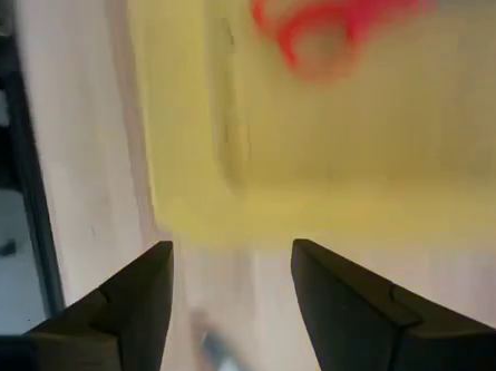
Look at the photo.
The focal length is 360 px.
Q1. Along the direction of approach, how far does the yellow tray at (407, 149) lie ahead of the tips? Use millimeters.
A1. 76 millimeters.

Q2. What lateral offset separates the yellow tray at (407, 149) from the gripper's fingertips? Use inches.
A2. Right: 3.4 inches.

